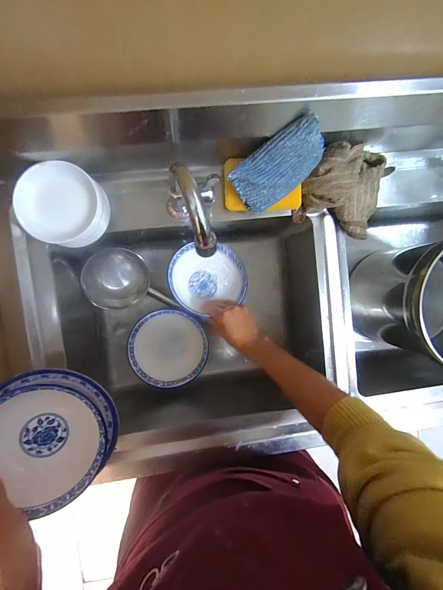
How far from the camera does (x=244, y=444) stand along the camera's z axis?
1.484ft

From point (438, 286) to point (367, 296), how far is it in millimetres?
131

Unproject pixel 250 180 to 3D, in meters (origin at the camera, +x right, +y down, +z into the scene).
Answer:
(0.038, -0.150, 0.370)

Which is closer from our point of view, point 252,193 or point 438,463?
point 438,463

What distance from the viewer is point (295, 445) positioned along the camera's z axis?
462 mm

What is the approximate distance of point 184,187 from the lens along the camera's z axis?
242 mm

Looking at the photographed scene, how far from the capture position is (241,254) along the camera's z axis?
0.627 metres

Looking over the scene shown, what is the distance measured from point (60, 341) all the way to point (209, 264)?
31.2 cm

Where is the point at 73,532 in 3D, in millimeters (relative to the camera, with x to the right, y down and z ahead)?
(-606, 976, 1164)

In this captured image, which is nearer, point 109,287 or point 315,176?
point 315,176

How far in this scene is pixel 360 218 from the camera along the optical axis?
1.436ft

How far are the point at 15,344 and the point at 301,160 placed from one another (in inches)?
18.34

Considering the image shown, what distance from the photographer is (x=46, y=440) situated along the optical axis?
39.3 centimetres

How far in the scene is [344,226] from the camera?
0.436 metres

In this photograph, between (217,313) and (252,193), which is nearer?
(252,193)

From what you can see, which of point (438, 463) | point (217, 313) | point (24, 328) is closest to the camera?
point (438, 463)

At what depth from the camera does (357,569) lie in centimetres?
15.1

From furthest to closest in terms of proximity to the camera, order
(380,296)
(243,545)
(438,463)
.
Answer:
(380,296) → (438,463) → (243,545)

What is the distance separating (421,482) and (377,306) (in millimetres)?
486

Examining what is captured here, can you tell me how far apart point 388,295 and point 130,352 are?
22.64 inches

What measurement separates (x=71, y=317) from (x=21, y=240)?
178mm

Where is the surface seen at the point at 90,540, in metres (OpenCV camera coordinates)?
(-0.543, 1.019, 1.179)

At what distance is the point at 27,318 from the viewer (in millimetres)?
412
